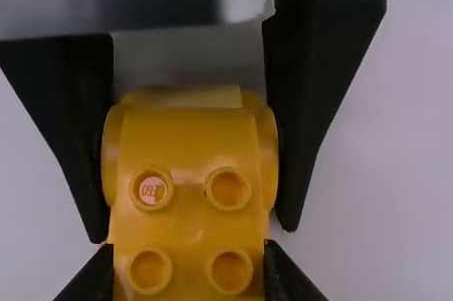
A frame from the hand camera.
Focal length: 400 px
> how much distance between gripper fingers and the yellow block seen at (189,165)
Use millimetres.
26 mm
